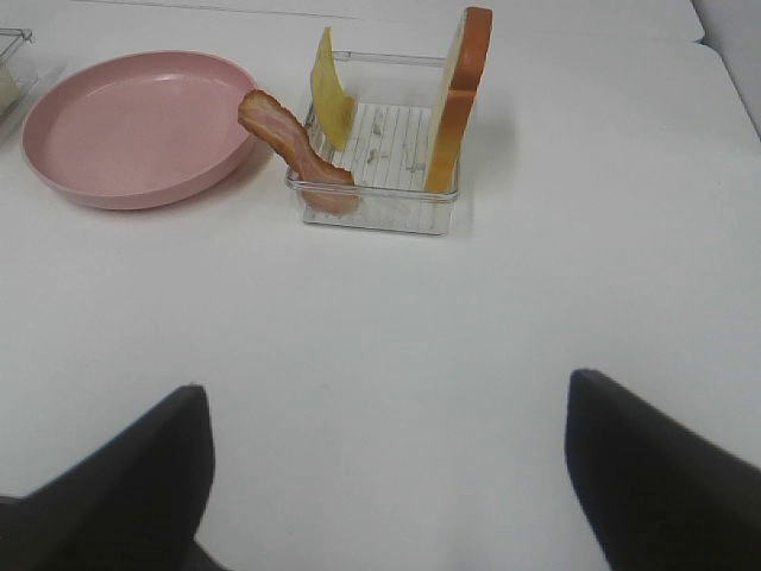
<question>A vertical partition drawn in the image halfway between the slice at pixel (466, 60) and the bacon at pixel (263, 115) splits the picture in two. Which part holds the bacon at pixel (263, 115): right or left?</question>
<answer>left</answer>
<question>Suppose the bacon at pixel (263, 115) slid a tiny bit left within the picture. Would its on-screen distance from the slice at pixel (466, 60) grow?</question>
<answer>yes</answer>
